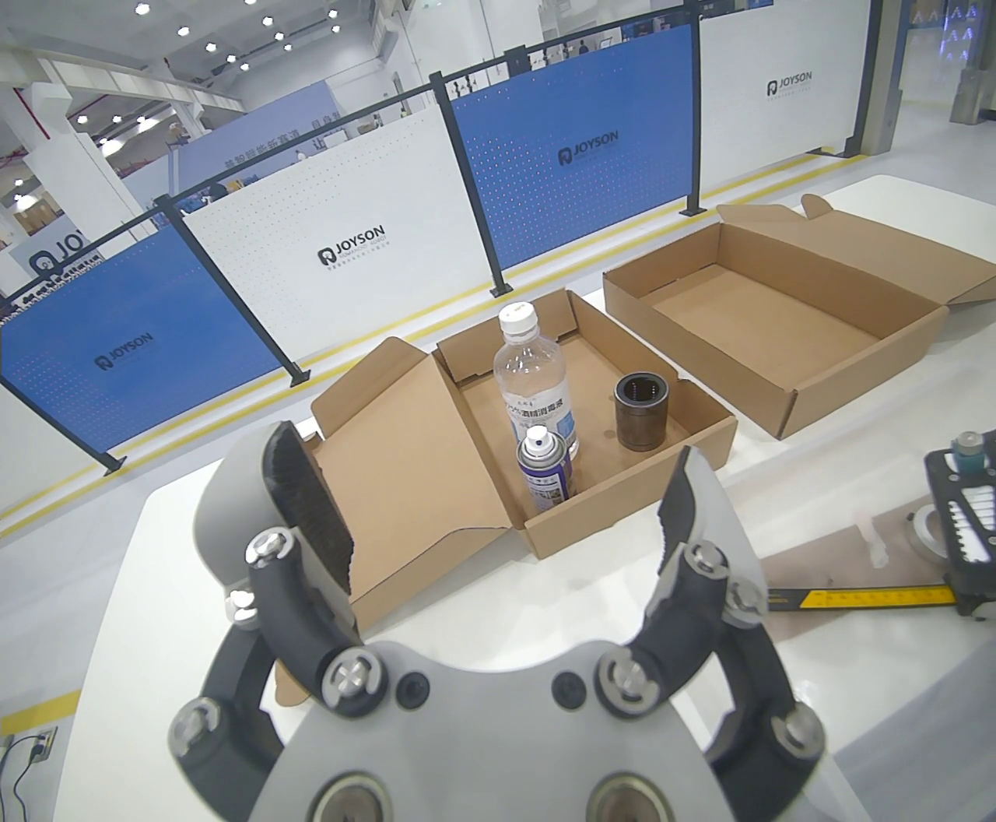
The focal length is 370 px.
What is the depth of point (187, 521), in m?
0.53
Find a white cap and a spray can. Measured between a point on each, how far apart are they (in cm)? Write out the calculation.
White cap: pixel (517, 321), depth ≈ 29.8 cm
Spray can: pixel (545, 461), depth ≈ 30.3 cm
Difference in the image plane ≈ 11.5 cm
Depth difference = 30.3 - 29.8 = 0.5 cm
Total distance = √(difference in the image plane² + depth difference²) = √(11.5² + 0.5²) = 11.5 cm
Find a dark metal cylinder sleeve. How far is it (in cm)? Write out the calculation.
Position in the image: (641, 395)
Opposite edges: (641, 372), (641, 451)
Size in the image = 451 - 372 = 79 px
True size ≈ 8.1 cm
Depth = focal length × true size / size in the image = 370 × 8.1 / 79 = 37.9 cm
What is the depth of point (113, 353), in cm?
207.1
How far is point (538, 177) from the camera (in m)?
2.15
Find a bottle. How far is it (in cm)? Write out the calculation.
Position in the image: (531, 369)
Opposite edges: (500, 387), (566, 377)
Size in the image = √((566 - 500)² + (387 - 377)²) = 67 px
True size ≈ 5.9 cm
Depth = focal length × true size / size in the image = 370 × 5.9 / 67 = 32.6 cm
